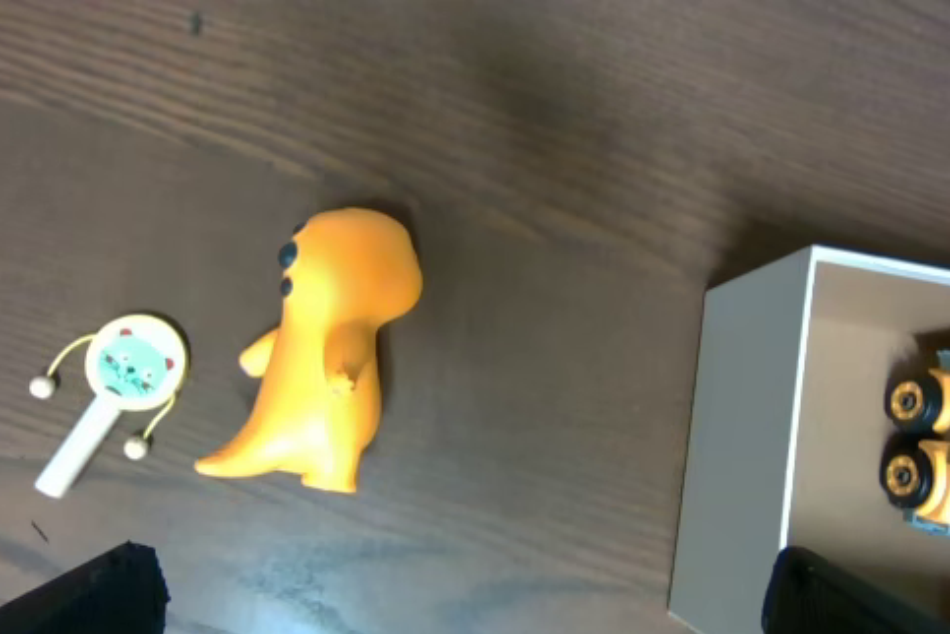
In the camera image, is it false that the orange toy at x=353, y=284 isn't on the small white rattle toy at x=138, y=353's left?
no
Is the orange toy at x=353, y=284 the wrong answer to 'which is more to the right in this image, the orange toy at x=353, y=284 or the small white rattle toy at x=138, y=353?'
no
